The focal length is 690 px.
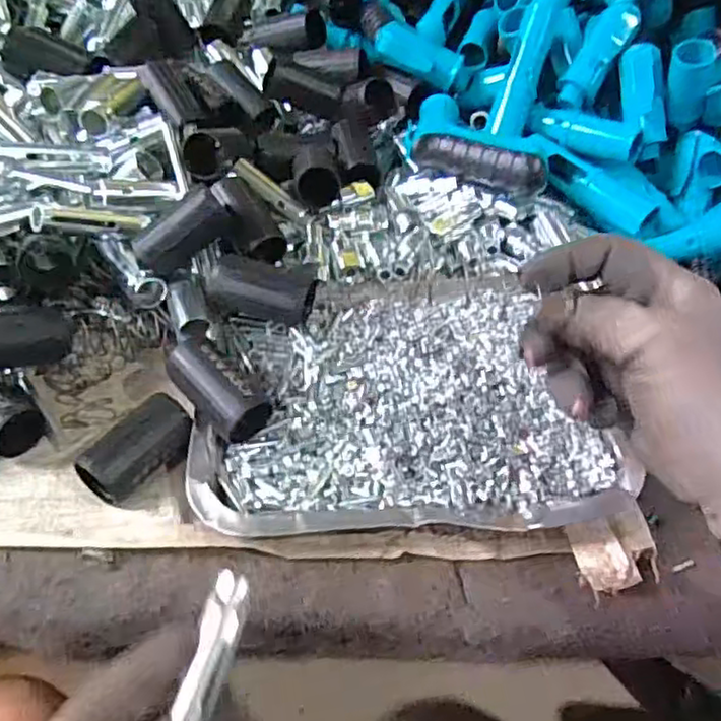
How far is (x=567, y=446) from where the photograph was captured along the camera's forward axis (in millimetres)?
401

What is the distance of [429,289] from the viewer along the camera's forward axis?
1.569ft

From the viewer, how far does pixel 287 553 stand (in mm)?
370

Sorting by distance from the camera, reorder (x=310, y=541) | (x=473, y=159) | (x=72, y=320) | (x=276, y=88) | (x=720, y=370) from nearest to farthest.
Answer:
(x=720, y=370) → (x=310, y=541) → (x=72, y=320) → (x=473, y=159) → (x=276, y=88)

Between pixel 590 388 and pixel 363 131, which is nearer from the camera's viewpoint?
pixel 590 388

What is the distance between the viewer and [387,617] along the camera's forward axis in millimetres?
356

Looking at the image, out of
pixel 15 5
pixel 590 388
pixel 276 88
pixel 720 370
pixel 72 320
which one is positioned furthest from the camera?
pixel 15 5

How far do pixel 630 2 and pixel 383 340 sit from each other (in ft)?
1.20

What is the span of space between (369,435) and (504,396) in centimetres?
8.5

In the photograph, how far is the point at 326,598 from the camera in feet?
1.18

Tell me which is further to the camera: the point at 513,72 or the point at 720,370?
the point at 513,72

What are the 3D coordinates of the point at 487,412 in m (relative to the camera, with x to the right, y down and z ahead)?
(0.074, 0.031, 0.402)

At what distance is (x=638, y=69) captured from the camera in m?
0.55

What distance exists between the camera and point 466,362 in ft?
1.39

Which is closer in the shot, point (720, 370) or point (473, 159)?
point (720, 370)

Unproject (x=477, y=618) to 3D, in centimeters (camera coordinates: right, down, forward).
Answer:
(6.2, 13.6, 36.2)

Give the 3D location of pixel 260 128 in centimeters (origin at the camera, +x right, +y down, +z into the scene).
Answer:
(-8.7, -20.2, 59.9)

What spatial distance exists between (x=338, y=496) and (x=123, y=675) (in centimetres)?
14.5

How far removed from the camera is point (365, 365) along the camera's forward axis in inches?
17.14

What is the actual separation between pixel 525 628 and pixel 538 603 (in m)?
0.01

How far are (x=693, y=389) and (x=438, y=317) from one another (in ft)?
0.66

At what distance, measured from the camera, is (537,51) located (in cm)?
55.2

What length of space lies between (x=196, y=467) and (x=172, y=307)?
11.4cm
